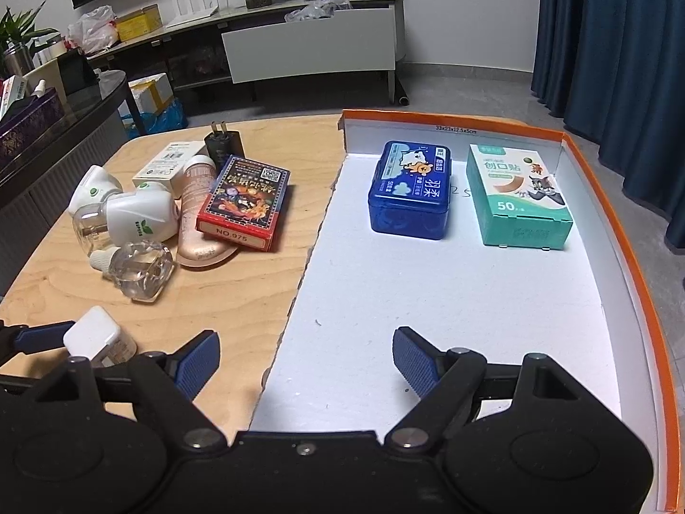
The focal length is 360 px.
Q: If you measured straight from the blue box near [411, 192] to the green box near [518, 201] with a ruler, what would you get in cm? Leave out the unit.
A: 8.3
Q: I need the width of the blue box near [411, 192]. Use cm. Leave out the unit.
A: 5.8
